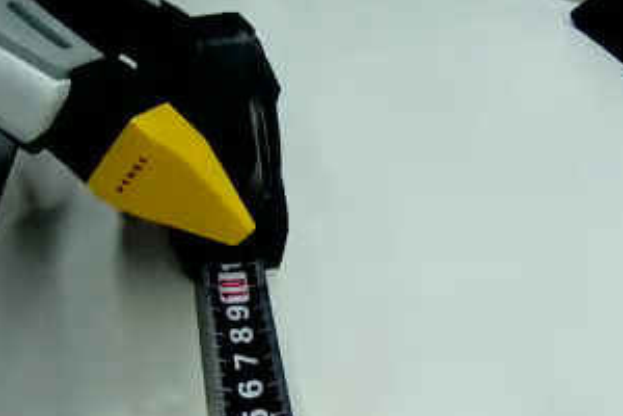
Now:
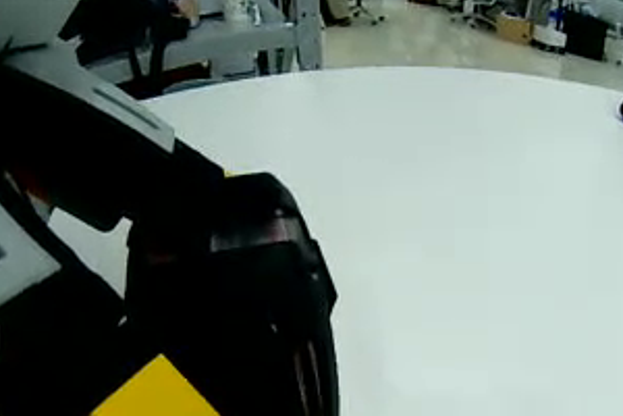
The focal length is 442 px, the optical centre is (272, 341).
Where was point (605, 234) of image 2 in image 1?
[531, 100]
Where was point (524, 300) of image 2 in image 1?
[447, 134]
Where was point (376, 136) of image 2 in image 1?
[331, 21]
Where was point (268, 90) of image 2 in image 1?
out of view
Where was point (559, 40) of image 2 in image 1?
out of view
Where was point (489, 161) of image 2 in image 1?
[430, 42]
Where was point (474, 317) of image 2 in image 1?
[402, 141]
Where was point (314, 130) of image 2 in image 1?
[277, 17]
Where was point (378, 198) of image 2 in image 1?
[328, 64]
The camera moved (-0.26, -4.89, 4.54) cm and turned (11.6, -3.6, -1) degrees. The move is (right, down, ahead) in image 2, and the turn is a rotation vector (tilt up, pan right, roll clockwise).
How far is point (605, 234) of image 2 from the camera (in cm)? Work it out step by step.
In image 1: (531, 100)
Lens distortion: too large to triangulate
Estimated depth ≈ 20.1 cm
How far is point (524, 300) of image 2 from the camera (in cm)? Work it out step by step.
In image 1: (447, 134)
Lens distortion: too large to triangulate
Estimated depth ≈ 17.6 cm
